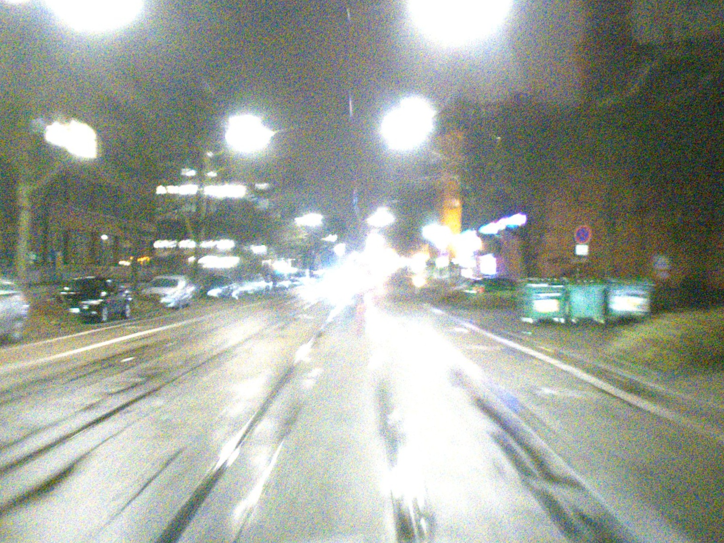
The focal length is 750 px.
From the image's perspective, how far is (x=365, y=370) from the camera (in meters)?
12.6

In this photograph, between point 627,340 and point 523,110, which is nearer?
point 627,340

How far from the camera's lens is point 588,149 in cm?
2362

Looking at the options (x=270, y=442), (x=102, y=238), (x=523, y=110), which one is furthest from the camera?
(x=102, y=238)

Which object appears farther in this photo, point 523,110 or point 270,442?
point 523,110

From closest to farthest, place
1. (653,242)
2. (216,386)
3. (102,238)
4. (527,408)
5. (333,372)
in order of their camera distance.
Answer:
1. (527,408)
2. (216,386)
3. (333,372)
4. (653,242)
5. (102,238)

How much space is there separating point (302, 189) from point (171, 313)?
87.6 feet

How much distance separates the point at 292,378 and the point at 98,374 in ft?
10.3

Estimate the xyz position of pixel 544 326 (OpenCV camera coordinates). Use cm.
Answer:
(593, 170, 2438)

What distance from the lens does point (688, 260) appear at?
39.2m

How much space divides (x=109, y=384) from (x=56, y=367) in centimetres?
295

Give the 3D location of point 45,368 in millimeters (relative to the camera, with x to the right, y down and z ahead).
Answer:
(-5530, 1614, 13354)

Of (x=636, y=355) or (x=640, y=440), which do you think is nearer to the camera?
(x=640, y=440)

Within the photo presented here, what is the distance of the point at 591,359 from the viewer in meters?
14.9

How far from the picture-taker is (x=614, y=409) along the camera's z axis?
9068mm

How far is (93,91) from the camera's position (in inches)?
872

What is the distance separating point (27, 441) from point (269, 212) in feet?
196

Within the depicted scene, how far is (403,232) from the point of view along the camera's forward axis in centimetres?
6568

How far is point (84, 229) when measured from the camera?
2394 inches

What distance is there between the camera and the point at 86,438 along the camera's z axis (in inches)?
296

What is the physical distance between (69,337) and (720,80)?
55.1 ft

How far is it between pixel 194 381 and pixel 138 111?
22222 millimetres

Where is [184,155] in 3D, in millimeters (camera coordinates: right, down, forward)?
(-9046, -5641, 38713)
